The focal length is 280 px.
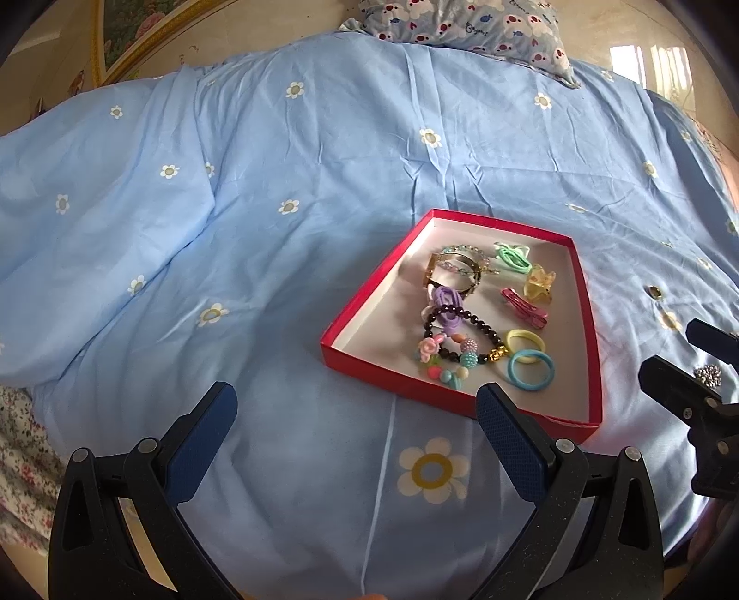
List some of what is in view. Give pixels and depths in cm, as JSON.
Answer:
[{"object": "light-blue daisy-print bedsheet", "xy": [277, 258], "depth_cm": 42.2}]

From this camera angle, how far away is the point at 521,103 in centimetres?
44.2

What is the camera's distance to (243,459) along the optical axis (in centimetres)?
18.4

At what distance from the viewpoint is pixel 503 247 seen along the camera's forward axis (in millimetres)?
309

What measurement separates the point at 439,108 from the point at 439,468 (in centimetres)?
62.8

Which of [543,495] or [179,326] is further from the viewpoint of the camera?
[179,326]

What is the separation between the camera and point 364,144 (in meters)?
0.52

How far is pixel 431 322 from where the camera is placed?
23.4 centimetres

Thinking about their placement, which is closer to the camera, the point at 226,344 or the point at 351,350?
the point at 351,350

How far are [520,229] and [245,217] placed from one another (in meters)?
0.54

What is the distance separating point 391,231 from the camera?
1.425ft

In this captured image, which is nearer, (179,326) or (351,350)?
(351,350)

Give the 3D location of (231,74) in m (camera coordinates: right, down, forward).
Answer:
(-0.346, -0.638, 0.541)

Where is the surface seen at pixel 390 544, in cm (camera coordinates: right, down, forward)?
(2.1, 14.4, 12.4)

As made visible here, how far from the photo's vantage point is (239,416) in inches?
8.41

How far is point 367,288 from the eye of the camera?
10.22 inches

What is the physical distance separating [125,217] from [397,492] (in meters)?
0.66

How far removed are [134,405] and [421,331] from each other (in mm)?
319
